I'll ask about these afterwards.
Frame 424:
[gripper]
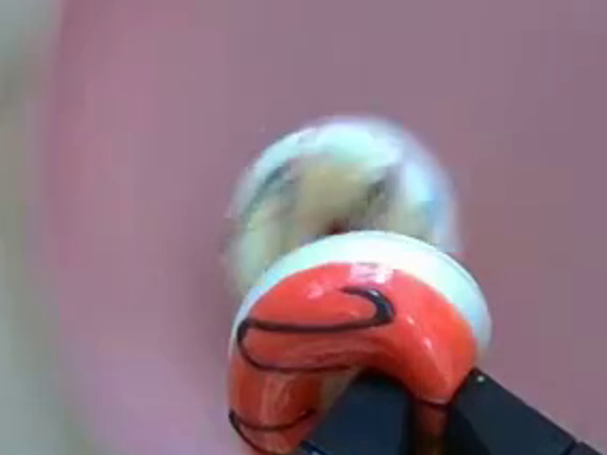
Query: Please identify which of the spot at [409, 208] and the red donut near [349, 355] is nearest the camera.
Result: red donut near [349, 355]
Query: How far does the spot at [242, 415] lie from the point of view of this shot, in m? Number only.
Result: 0.102
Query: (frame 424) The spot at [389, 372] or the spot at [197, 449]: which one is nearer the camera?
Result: spot at [389, 372]
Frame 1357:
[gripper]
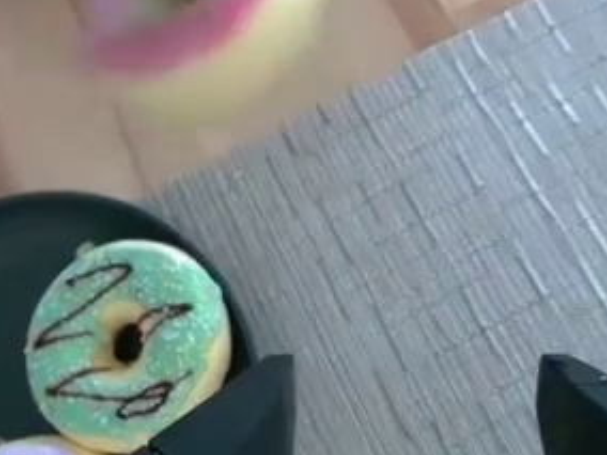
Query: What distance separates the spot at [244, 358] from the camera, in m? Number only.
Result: 0.271
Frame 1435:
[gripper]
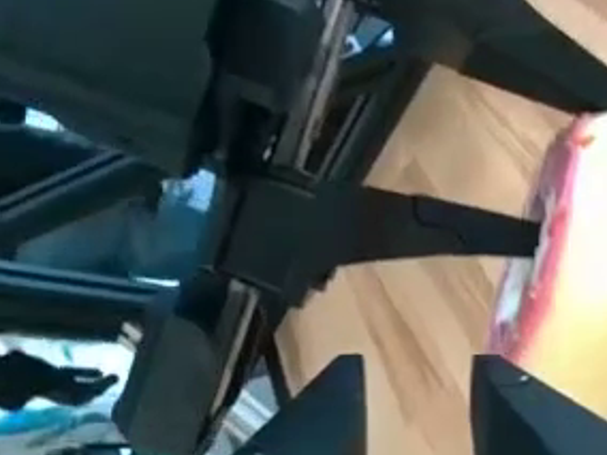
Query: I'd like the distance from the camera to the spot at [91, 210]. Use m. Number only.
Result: 0.398
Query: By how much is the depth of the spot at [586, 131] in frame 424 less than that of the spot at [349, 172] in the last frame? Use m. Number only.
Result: 0.290
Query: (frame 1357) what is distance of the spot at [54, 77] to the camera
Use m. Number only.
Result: 0.363
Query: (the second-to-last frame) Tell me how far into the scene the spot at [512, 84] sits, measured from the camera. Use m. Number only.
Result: 0.320
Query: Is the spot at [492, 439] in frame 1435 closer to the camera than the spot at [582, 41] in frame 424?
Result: yes
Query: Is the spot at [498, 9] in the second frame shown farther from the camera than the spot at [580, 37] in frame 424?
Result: yes
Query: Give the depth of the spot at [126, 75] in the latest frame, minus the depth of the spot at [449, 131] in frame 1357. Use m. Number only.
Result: -0.185
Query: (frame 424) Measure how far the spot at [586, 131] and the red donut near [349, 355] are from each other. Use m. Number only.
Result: 0.081
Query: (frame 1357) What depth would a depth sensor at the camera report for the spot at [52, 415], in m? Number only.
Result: 0.267
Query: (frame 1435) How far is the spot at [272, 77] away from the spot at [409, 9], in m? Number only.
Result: 0.036
